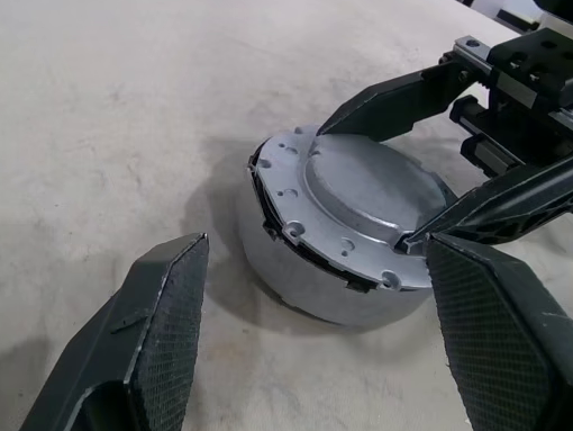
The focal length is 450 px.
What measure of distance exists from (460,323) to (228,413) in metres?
0.078

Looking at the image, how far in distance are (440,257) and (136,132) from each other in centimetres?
15.9

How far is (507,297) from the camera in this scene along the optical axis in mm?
71

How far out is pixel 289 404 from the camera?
14.0 cm

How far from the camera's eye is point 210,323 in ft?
0.495

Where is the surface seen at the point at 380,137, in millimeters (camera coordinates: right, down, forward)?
(43, -35, 202)

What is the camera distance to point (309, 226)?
0.484ft

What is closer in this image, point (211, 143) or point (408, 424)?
point (408, 424)

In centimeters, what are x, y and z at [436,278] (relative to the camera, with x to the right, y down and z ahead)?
(3.5, 1.5, 10.3)

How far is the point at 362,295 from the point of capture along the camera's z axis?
14.4cm

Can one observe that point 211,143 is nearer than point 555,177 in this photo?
No

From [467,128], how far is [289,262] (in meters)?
0.106

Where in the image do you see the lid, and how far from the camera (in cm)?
(367,191), 16.1 cm

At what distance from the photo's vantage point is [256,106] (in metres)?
0.251

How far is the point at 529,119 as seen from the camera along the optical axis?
17.3cm

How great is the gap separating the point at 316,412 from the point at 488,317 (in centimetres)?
8.3

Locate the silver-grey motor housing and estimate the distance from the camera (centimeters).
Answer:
[290,277], 15.1 centimeters

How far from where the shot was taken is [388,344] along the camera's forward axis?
0.168 meters

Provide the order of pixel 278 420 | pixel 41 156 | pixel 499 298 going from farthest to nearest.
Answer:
pixel 41 156 > pixel 278 420 > pixel 499 298
